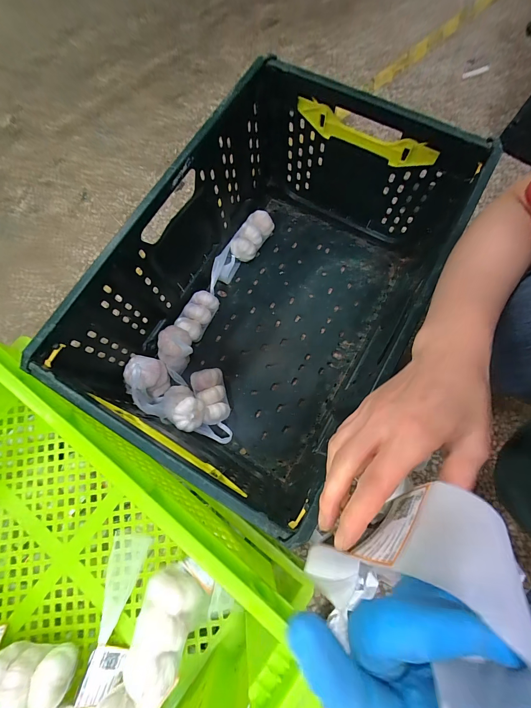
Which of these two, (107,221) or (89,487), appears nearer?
(89,487)

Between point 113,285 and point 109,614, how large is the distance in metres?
0.454

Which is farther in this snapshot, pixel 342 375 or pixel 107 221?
pixel 107 221

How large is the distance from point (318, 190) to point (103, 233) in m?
0.527

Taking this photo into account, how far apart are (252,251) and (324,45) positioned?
438 millimetres

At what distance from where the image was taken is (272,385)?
0.634 m

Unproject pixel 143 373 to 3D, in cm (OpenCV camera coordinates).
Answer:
(-21.6, 3.5, 52.8)

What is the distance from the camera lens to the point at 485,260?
27.4cm

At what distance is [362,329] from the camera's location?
0.641 m

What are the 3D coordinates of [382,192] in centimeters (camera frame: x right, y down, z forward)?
(21.3, -29.4, 54.1)

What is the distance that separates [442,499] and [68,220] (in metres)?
0.922

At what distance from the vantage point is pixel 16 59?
2.868 feet

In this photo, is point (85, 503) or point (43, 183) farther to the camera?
point (43, 183)

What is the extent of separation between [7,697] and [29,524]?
7.18 inches

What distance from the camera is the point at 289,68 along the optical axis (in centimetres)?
42.0

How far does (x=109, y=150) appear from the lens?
0.784 metres

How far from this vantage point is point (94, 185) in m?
0.758

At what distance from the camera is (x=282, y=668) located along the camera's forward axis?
269 mm

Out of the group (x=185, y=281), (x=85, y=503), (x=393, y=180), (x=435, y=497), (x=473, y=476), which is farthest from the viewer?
(x=185, y=281)

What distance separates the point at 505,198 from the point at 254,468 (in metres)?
0.537

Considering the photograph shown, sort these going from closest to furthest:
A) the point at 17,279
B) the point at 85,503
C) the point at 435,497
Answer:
the point at 435,497
the point at 85,503
the point at 17,279

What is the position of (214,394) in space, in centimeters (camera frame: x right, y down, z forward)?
(-9.9, 7.9, 58.4)

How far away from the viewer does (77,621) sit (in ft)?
1.346
